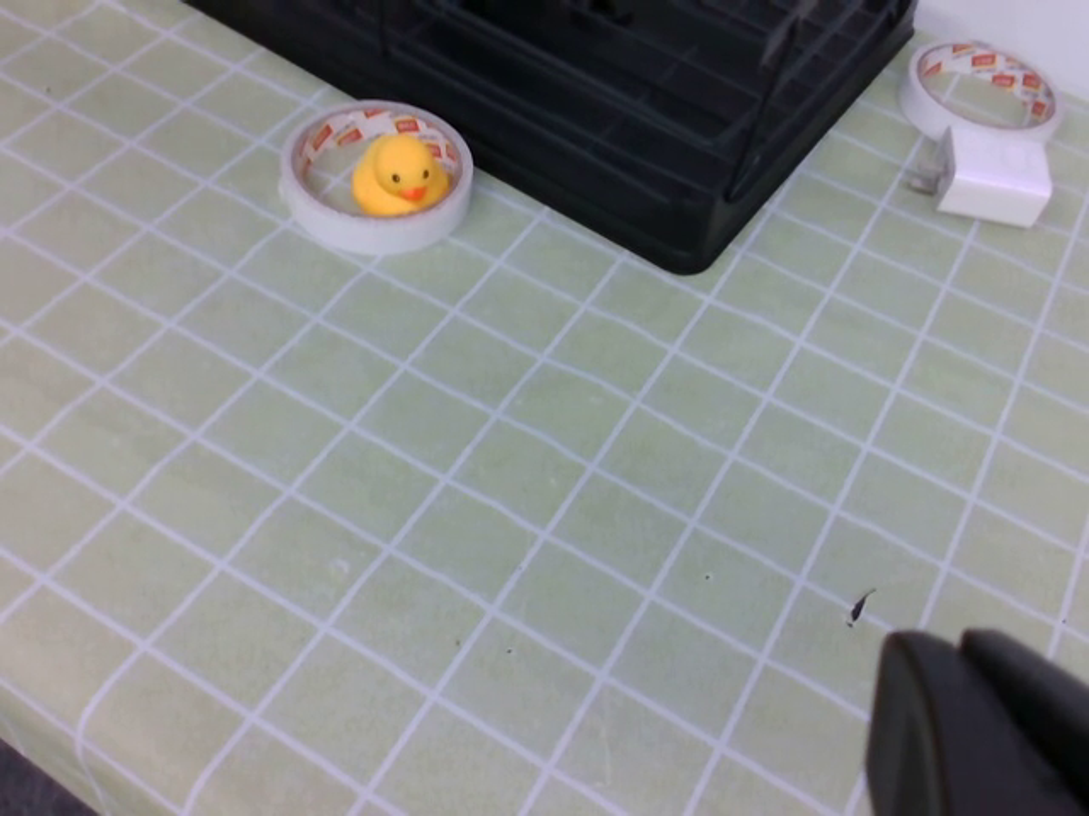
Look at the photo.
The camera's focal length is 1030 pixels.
Give your best guess for how wide the tape roll near (353, 123) is. A rough figure will do.
Answer: approx. 0.09 m
What's the range from the camera to the black rack near (652, 118)? A rough figure will do.
Answer: approx. 0.53 m
